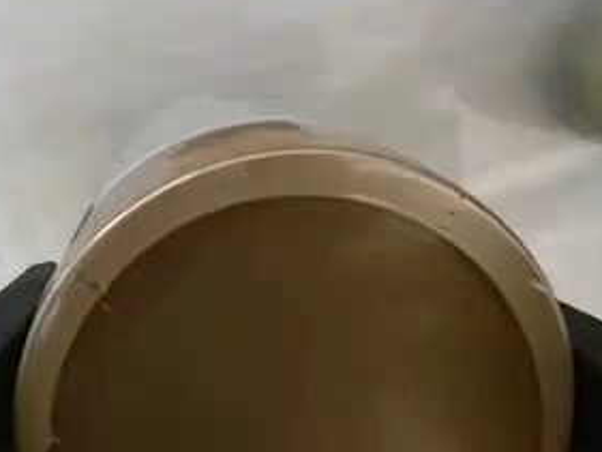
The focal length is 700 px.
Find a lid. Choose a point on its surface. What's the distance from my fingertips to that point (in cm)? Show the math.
Where the fingertips would meet: at (276, 302), depth: about 10.9 cm
Lid: at (292, 335), depth: about 7.3 cm
Forward = object depth - fingertip depth = 7.3 - 10.9 = -3.6 cm
Right of the fingertips: about -0.2 cm
Down from the fingertips: about -0.3 cm
Distance = sqrt(forward^2 + right^2 + down^2) = sqrt((-3.6)^2 + (-0.2)^2 + (-0.3)^2) = 3.6 cm
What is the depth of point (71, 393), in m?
0.07
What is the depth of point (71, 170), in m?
0.21
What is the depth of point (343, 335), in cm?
7.3
